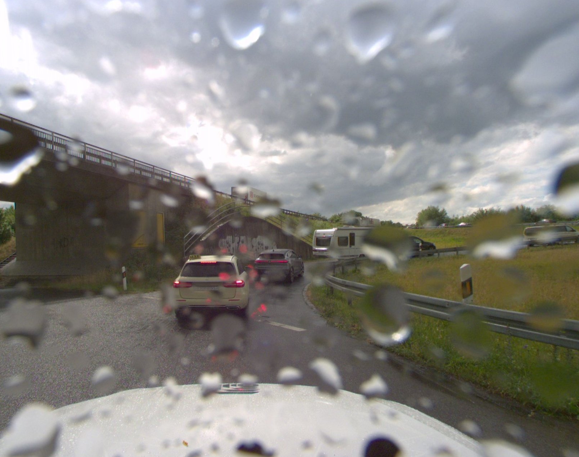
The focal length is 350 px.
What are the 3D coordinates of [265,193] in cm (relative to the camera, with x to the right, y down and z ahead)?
(-414, -526, 5390)

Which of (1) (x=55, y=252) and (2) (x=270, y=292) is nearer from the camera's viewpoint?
(2) (x=270, y=292)

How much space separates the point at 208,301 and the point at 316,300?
12.9 feet

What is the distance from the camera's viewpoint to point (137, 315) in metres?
7.94

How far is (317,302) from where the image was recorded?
9977 mm

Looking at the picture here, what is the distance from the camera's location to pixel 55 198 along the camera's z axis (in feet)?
71.3

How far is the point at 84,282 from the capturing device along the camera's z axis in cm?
1739

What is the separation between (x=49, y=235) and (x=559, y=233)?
43753 mm

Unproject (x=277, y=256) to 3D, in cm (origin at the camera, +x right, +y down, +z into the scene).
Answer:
(-67, 124, 1569)

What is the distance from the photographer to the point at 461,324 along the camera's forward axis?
18.3 ft

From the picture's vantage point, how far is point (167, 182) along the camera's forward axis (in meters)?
26.1

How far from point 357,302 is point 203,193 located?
2215cm

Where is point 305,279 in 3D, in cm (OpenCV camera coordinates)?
(59, 242, 1695)

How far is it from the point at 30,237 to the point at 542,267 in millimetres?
33219

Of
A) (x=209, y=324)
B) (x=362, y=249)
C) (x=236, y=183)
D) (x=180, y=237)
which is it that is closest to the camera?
(x=209, y=324)

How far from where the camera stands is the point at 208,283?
753 cm

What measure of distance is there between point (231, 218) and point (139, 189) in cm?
690

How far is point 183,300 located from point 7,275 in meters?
23.6

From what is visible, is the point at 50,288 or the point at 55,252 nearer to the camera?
the point at 50,288

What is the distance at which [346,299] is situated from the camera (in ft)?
31.2

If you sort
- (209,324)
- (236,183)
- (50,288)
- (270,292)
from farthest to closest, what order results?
(236,183), (50,288), (270,292), (209,324)

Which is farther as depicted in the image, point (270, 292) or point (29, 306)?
point (270, 292)

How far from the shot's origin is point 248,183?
1875 inches
